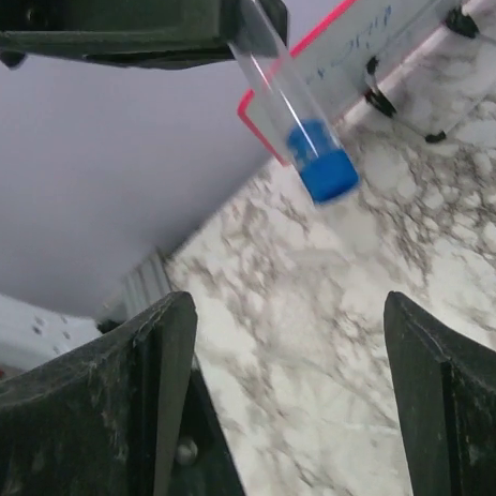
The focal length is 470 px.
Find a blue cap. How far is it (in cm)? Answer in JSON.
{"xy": [326, 168], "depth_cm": 10.5}
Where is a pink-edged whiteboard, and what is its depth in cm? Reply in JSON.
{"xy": [379, 19], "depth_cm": 44.5}
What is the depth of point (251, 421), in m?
0.522
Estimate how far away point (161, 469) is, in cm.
11.4
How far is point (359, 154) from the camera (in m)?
0.641
